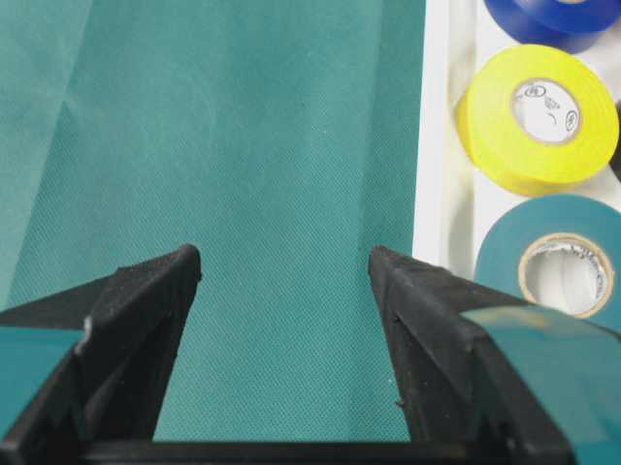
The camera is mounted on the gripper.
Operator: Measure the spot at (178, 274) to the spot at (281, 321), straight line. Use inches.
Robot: ~5.3 inches.
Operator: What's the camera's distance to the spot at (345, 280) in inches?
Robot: ~10.9 inches.
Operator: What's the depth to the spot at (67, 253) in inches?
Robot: ~10.2 inches.
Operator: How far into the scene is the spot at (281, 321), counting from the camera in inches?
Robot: ~10.5 inches.
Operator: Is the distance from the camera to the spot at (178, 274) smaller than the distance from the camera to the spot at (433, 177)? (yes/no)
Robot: Yes.
